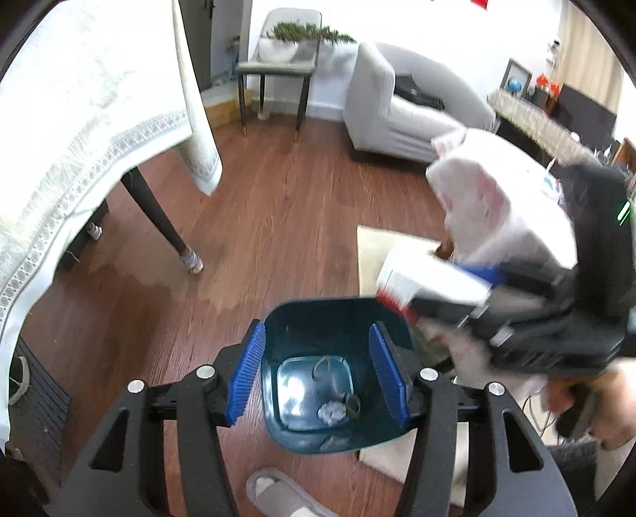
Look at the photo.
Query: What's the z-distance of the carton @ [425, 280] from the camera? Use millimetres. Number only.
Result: 146
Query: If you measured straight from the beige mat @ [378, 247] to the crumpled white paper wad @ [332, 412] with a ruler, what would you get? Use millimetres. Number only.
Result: 554
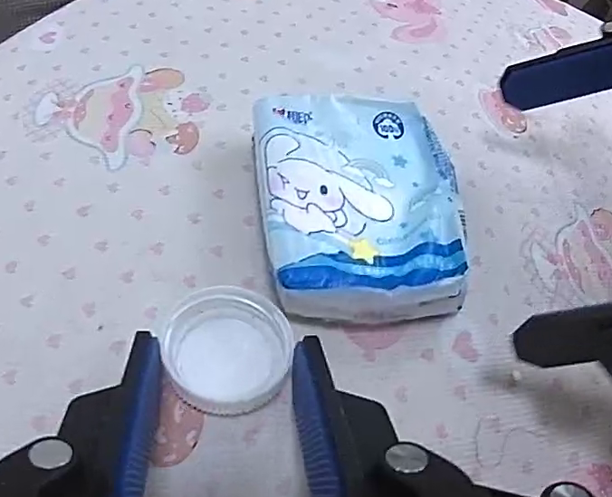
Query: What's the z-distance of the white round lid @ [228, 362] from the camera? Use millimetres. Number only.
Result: 130
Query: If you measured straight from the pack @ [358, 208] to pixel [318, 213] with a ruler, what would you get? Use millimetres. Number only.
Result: 12
